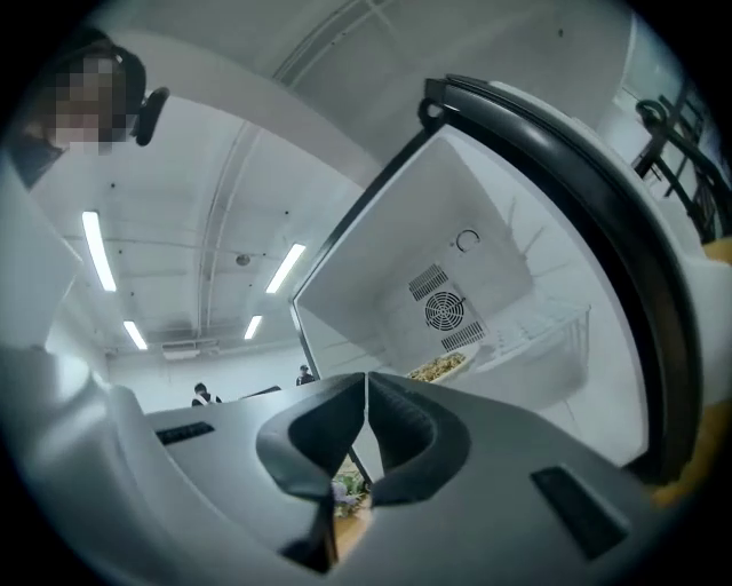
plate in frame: true
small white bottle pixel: can't see any small white bottle
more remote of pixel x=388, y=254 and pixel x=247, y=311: pixel x=247, y=311
